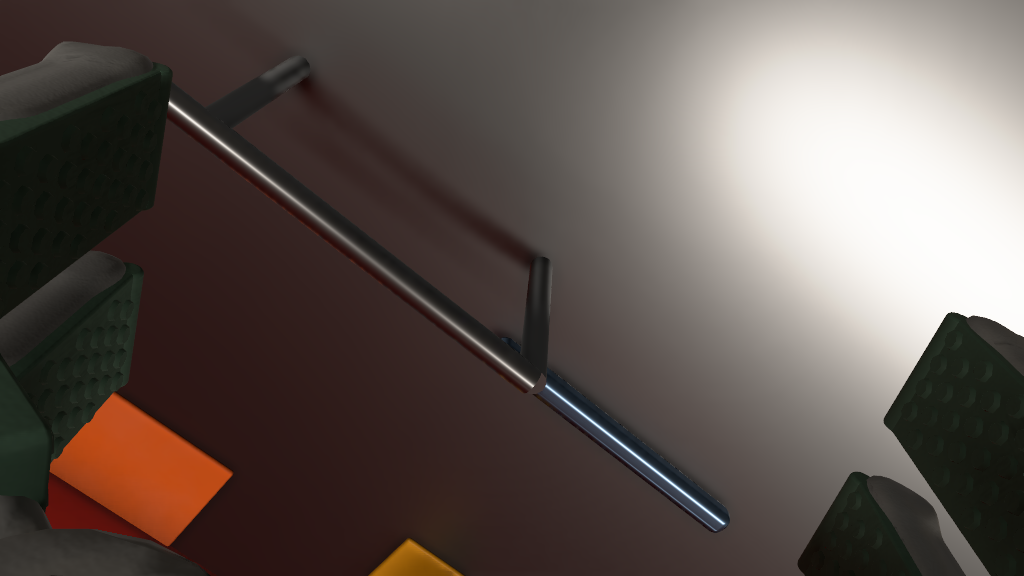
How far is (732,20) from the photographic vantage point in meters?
0.403

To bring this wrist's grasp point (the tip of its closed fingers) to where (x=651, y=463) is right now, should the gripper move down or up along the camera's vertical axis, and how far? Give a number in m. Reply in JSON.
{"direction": "down", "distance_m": 0.092}

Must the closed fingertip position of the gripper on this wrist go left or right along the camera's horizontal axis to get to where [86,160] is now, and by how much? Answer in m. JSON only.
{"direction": "left", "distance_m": 0.049}

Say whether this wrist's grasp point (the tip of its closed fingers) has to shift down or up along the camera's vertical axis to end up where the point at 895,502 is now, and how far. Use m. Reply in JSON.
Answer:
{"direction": "down", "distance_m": 0.024}

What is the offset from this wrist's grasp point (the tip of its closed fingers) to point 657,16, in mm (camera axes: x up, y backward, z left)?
(136, -275, -67)

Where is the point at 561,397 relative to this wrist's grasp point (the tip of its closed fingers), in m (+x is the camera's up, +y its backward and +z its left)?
(-0.052, -0.347, -0.026)

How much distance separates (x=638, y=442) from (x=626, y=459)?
12 millimetres

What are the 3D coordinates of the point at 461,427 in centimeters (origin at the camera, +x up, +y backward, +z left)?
(-8.2, -50.7, 3.0)

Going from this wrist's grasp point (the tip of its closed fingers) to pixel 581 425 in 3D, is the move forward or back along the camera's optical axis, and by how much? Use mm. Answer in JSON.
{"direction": "forward", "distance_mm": 354}

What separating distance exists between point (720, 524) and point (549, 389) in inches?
5.32

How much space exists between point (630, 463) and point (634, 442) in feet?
0.041

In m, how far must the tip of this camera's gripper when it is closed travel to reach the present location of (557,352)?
0.355

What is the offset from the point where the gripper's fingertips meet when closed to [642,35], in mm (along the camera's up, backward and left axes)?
(129, -279, -60)

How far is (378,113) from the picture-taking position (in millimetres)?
432

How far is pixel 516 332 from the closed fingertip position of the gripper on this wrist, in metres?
0.350

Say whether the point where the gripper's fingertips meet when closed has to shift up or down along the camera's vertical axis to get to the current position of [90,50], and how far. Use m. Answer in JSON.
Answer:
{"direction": "up", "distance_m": 0.037}

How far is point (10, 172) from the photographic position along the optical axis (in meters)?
0.081

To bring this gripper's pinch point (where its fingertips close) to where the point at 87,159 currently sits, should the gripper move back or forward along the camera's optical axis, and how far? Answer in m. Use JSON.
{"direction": "back", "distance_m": 0.033}

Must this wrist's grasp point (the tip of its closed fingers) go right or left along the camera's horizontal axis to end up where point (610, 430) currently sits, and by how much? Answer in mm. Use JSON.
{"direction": "right", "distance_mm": 54}

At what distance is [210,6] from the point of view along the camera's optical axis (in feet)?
1.362
